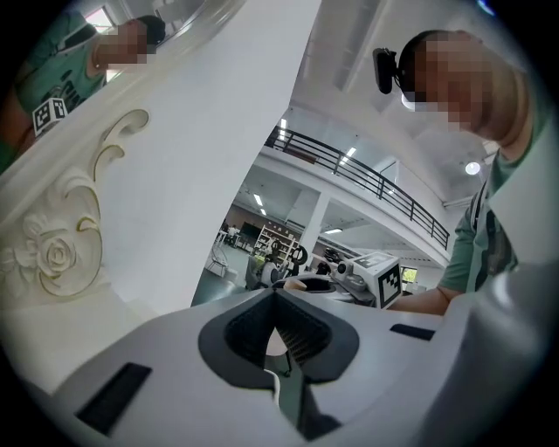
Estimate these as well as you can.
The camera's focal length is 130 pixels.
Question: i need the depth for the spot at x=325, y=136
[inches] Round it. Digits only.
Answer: 147

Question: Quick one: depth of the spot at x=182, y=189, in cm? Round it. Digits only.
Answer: 29

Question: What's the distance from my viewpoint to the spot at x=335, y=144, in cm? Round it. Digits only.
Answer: 382

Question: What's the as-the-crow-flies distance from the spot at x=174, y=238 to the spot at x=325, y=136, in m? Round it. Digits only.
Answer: 4.84

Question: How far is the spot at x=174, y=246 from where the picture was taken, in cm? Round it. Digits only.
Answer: 34

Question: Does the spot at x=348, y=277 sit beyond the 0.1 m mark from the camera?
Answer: yes

